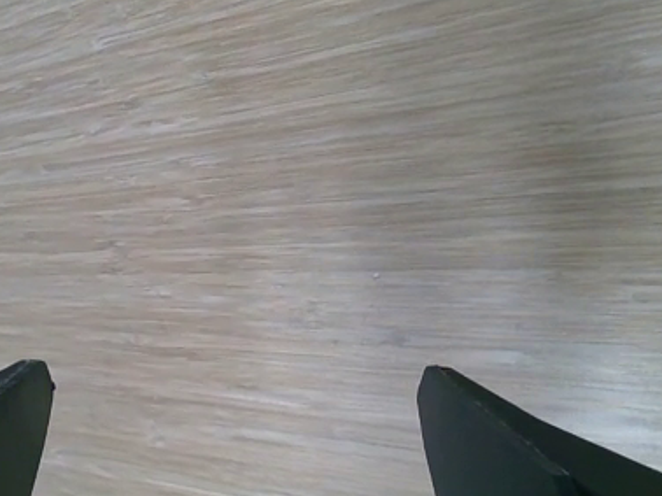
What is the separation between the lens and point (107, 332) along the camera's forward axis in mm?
323

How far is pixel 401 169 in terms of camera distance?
246mm

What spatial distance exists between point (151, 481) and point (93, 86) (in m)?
0.190

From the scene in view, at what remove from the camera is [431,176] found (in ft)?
0.792

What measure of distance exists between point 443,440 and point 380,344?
125mm

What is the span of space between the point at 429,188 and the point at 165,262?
0.408ft

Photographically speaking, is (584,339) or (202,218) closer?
(584,339)

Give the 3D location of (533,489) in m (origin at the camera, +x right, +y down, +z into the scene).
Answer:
(0.027, 0.032, 0.094)

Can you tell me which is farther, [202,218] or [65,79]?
[65,79]

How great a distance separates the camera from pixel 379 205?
251 mm

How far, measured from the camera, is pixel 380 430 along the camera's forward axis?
0.866ft

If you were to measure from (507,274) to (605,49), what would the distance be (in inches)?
2.86

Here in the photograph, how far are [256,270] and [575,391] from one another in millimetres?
125

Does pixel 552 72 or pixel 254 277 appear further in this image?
pixel 254 277

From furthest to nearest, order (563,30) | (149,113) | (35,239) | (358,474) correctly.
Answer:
(35,239) → (149,113) → (358,474) → (563,30)

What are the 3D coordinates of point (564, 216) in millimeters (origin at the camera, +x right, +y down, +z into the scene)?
(72, -9, 225)

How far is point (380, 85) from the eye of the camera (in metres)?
0.245

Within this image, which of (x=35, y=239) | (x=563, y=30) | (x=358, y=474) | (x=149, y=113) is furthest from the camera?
(x=35, y=239)

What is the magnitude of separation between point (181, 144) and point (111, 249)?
0.066m

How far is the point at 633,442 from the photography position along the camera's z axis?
22.5 centimetres

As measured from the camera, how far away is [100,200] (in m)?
0.312

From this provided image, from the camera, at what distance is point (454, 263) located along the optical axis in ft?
0.795

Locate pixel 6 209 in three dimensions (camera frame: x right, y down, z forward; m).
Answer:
(-0.171, -0.021, 0.344)
